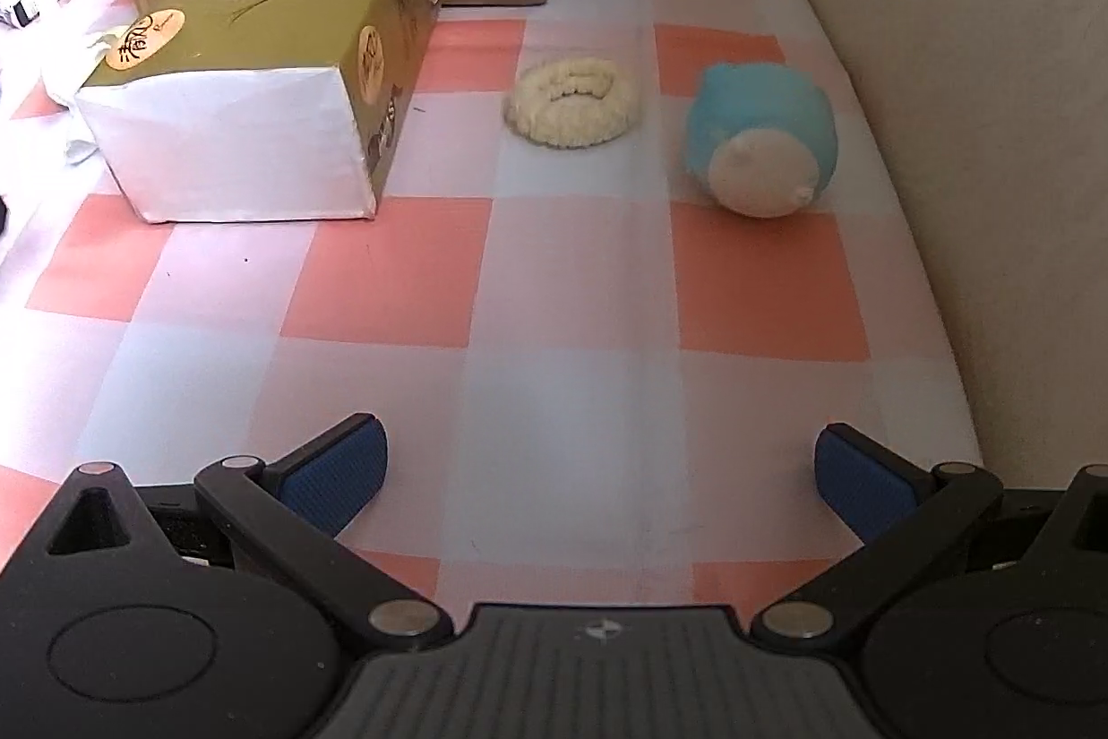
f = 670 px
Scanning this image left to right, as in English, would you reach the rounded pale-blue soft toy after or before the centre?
after
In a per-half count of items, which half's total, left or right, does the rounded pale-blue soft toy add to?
right
